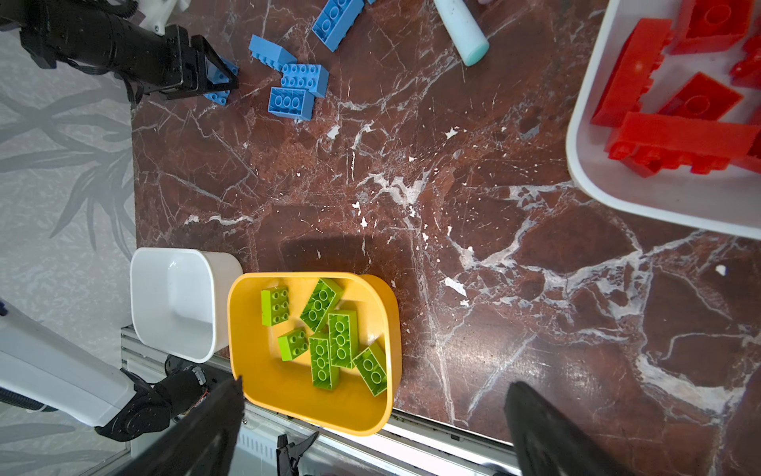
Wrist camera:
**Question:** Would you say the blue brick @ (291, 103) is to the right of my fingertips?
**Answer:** No.

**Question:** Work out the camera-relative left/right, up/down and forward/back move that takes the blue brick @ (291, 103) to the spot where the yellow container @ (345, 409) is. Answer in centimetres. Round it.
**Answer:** right: 8, then down: 36, then back: 4

